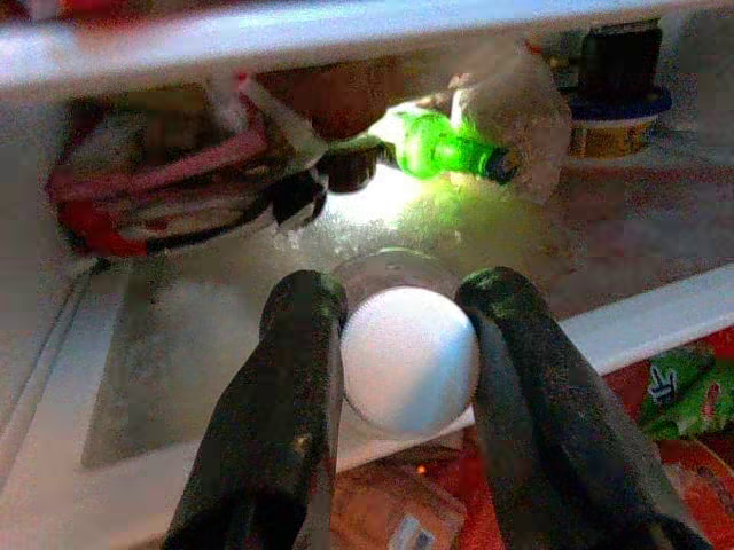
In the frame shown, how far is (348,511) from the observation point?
1.028ft

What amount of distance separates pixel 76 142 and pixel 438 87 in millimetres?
311

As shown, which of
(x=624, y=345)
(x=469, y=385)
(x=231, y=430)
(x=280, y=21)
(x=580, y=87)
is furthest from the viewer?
(x=580, y=87)

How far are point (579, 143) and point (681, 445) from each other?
28.3 centimetres

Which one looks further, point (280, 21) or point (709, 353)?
point (709, 353)

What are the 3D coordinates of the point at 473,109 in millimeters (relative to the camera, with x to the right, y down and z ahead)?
(95, -150, 420)

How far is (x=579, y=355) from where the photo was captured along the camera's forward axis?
2.77 inches

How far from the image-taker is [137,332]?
280mm

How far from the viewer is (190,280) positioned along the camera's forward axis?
1.083 ft

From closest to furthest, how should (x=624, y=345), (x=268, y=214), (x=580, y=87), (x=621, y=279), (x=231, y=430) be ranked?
(x=231, y=430) → (x=624, y=345) → (x=621, y=279) → (x=268, y=214) → (x=580, y=87)

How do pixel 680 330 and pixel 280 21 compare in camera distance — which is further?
pixel 680 330

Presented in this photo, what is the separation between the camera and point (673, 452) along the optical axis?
340mm

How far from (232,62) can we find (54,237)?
0.26m

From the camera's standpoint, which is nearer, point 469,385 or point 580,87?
point 469,385

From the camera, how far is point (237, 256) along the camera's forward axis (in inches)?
14.02

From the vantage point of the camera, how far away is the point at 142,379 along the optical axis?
9.62 inches

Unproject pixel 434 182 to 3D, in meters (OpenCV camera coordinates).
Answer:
(0.064, -0.090, 0.455)

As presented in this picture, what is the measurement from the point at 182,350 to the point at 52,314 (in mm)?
89

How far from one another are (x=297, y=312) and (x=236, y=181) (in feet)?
0.98

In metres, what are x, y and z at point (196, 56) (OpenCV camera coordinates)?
(-0.042, -0.053, 0.113)

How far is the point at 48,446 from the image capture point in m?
0.20

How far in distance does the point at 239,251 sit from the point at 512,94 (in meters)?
0.27

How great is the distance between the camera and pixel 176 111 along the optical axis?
37.4 cm
